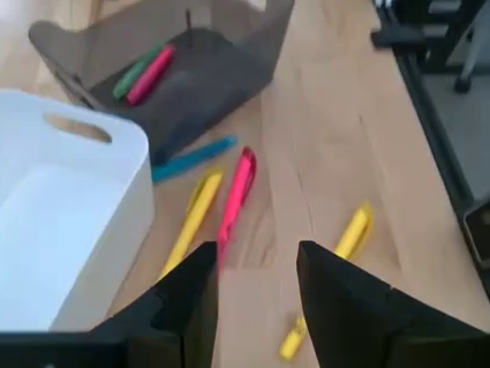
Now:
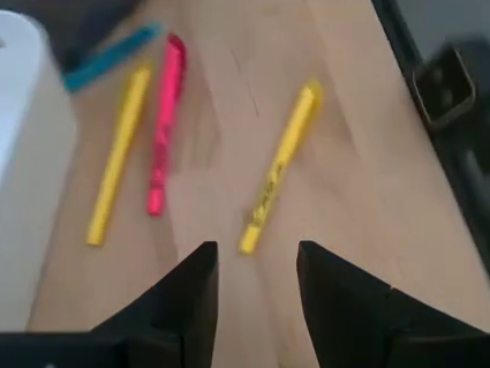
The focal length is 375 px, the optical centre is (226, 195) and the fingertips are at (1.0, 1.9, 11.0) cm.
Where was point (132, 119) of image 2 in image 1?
[200, 214]
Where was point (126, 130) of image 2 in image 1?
[195, 221]
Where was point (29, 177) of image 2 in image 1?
[110, 251]
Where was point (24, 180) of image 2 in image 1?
[106, 253]
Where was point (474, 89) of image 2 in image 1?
out of view
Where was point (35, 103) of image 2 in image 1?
[134, 186]
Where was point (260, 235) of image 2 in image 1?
[301, 342]
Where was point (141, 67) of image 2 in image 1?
[215, 171]
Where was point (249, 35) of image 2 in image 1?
[313, 156]
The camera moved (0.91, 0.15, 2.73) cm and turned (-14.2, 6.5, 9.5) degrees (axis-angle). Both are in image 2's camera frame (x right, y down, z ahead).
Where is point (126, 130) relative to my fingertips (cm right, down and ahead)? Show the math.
In image 1: (195, 221)
Lens distortion: small, but there's too little parallax to triangulate reliably
Estimated depth ≈ 25.8 cm
Right of the camera = (x - centre x) * depth / focal length = (126 - 226) * 25.8 / 375 = -6.9 cm
Down from the camera = (y - centre y) * depth / focal length = (130 - 195) * 25.8 / 375 = -4.5 cm
Offset = (right, down, depth) - fingertips = (-6.9, -4.5, 25.8) - (1.0, 1.9, 11.0) = (-7.9, -6.4, 14.8) cm
Between the fingers? no
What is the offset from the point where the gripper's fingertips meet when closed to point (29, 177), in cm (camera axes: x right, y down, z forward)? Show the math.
In image 1: (110, 251)
Lens distortion: small
Without the rotation = (110, 251) rotated by (14.2, -6.5, -9.5) degrees = (67, 181)
Shift in x = 67 - 29 = 38 px
Pixels from centre = 67 - 226 = -159 px
Depth = (focal length * move right - pixels from centre * move ahead) / shift = (375 * 0.91 - (-159) * 2.73) / 38 = (341.25 - (-434.07)) / 38 = 775.32 / 38 = 20.4 cm
Right of the camera = (x - centre x) * depth / focal length = (29 - 226) * 20.4 / 375 = -10.7 cm
Down from the camera = (y - centre y) * depth / focal length = (177 - 195) * 20.4 / 375 = -1.0 cm
Offset = (right, down, depth) - fingertips = (-10.7, -1.0, 20.4) - (1.0, 1.9, 11.0) = (-11.7, -2.9, 9.4) cm
Between the fingers? no
